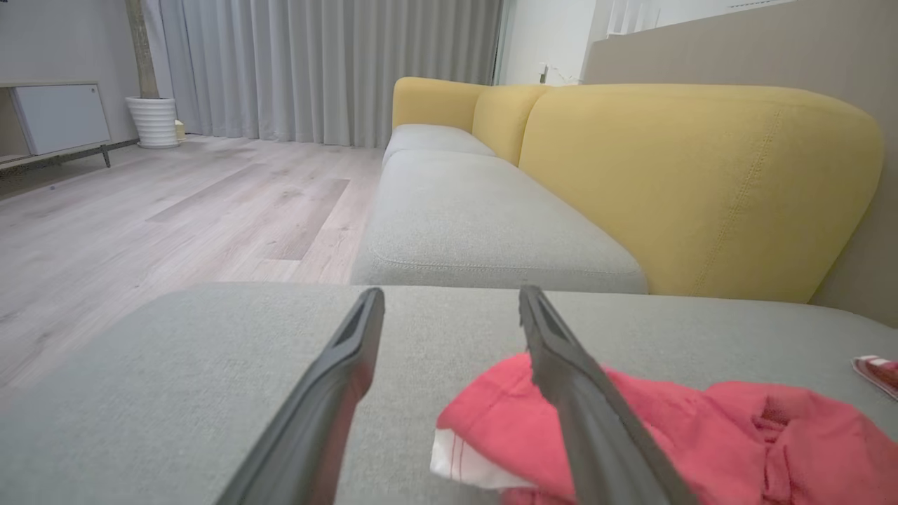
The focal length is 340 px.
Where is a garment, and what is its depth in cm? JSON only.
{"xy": [736, 427], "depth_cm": 20.1}
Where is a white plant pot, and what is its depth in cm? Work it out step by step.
Position in the image: (153, 120)
Endpoints: (134, 124), (175, 119)
Span in the image = √((175 − 134)² + (124 − 119)²) = 41 px
True span ≈ 29.8 cm
Depth = focal length × true span ÷ span in the image = 340 × 29.8 ÷ 41 = 247.1 cm
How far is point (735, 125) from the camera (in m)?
0.57
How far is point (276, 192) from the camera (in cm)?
194.7
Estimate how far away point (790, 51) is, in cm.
74.1
